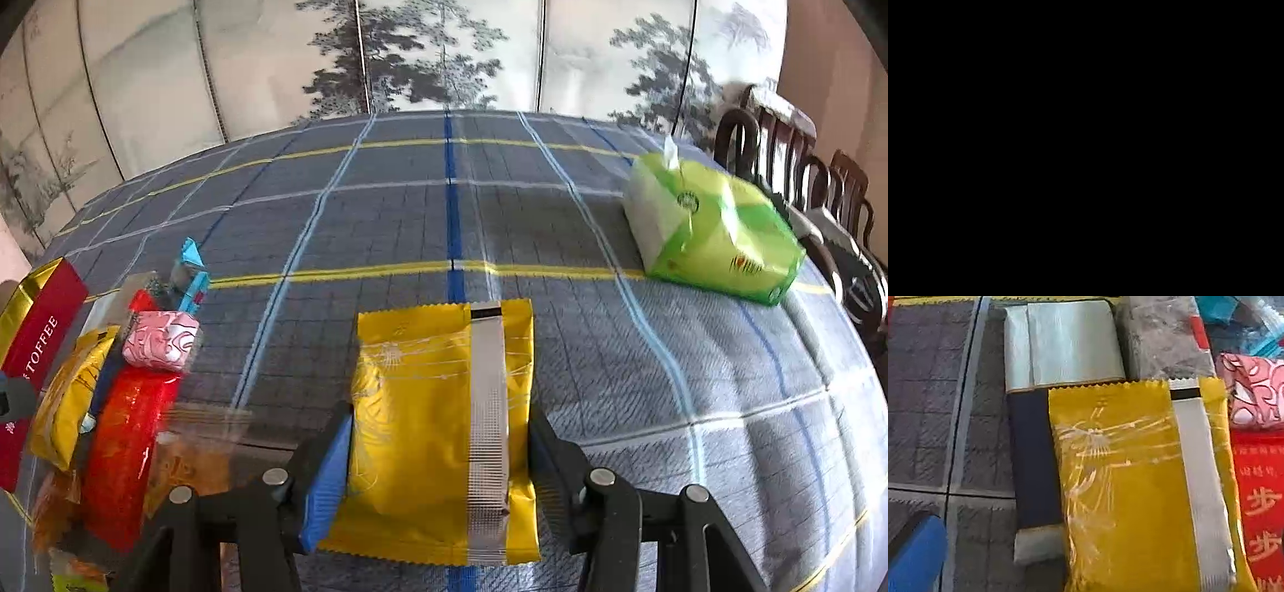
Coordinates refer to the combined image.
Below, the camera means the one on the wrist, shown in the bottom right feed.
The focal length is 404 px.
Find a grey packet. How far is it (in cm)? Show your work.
Location: (1166, 331)
Edges: (1121, 335), (1204, 326)
Size in pixels = sqrt((1204 - 1121)**2 + (335 - 326)**2) = 83 px
Actual size ~ 3.9 cm
Depth = focal length * actual size / size in pixels = 404 * 3.9 / 83 = 19.0 cm
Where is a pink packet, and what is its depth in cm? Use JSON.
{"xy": [1264, 389], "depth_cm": 17.3}
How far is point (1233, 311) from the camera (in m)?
0.20
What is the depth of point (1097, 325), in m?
0.19
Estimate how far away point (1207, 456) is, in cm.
14.3
